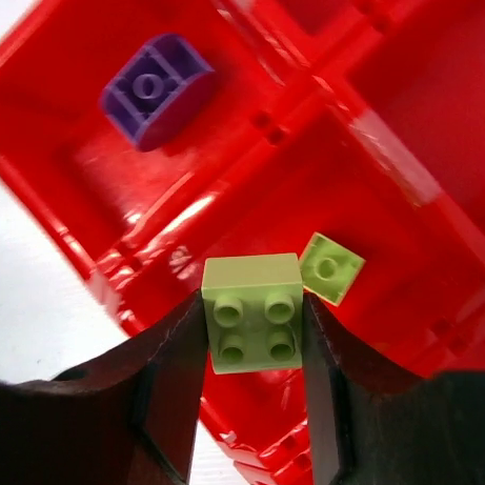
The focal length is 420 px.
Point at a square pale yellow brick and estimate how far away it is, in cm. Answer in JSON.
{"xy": [254, 316], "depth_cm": 13.5}
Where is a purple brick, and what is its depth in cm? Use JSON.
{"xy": [155, 87], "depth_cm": 22.4}
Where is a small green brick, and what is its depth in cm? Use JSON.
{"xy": [329, 268], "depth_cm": 23.6}
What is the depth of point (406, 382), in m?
0.072
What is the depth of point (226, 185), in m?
0.183
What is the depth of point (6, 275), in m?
0.288
